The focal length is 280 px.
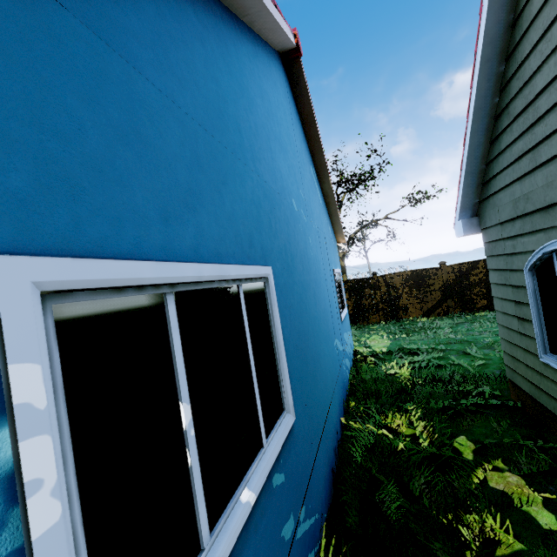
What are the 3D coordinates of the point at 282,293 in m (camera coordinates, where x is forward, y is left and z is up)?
(2.84, -0.04, -0.16)

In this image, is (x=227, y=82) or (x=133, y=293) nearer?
(x=133, y=293)

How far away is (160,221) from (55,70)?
0.59m

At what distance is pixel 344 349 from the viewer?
275 inches

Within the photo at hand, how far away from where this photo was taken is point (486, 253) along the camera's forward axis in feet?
16.8

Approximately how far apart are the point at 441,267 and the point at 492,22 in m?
11.2

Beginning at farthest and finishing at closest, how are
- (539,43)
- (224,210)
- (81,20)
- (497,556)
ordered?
(539,43)
(497,556)
(224,210)
(81,20)

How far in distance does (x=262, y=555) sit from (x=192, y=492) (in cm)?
88

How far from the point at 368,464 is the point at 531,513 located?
1.72m

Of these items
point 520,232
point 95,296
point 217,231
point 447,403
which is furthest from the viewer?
point 447,403

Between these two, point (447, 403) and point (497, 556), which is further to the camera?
point (447, 403)

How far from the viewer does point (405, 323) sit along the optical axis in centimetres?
1291

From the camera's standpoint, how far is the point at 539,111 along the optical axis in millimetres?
3178

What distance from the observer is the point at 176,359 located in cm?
124

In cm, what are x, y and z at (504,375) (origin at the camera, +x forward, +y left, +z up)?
(621, -504, -217)

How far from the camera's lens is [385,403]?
5664 millimetres

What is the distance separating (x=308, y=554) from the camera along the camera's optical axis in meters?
2.38

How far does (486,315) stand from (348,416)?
10.0 meters

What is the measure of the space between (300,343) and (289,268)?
87 cm

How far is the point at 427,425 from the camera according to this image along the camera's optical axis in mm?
4535

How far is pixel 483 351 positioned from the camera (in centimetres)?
784

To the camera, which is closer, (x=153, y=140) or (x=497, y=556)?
(x=153, y=140)

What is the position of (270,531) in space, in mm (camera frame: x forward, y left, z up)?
(1800, 53, -1634)
